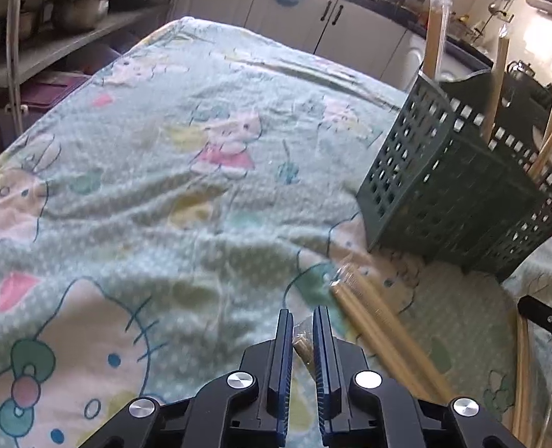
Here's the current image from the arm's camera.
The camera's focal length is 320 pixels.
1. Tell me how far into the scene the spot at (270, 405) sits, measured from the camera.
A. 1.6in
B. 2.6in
B
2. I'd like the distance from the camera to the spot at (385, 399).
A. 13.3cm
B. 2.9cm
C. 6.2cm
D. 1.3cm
C
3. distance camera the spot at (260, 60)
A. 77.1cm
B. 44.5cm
B
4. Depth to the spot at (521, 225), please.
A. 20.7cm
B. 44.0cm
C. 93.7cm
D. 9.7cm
A
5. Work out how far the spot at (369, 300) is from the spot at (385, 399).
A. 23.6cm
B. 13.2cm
B
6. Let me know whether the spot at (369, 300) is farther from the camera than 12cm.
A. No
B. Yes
B
